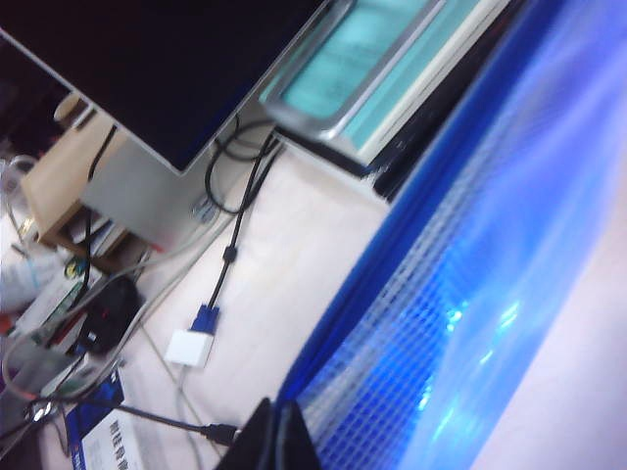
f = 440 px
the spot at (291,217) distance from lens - 59 cm.
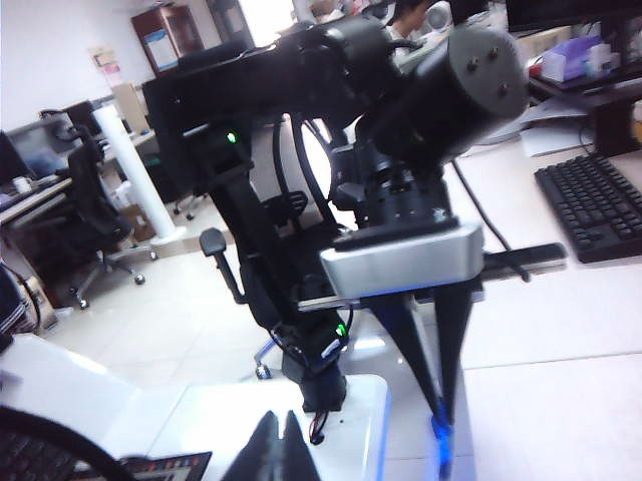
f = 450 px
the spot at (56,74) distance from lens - 369 cm.
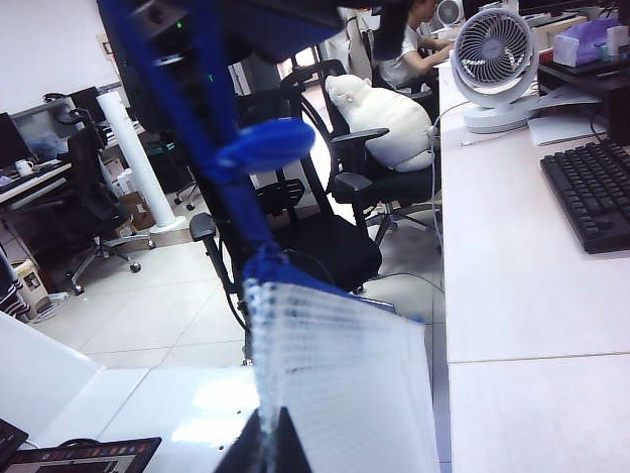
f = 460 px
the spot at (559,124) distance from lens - 114 cm.
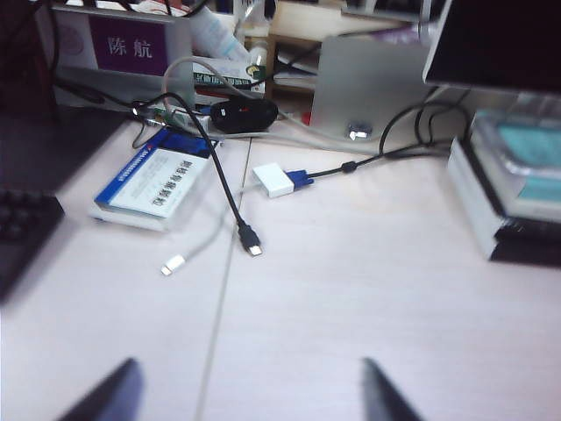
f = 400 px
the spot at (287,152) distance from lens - 65 cm.
